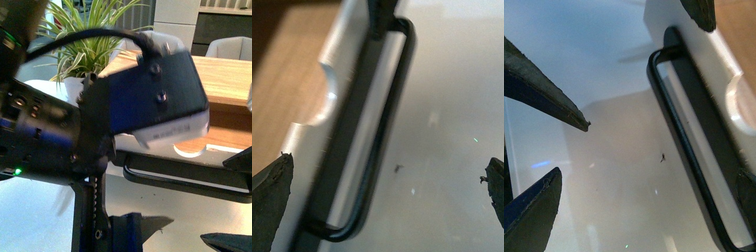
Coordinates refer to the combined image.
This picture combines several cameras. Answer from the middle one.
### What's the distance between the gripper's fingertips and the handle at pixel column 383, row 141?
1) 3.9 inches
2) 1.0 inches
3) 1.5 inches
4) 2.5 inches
3) 1.5 inches

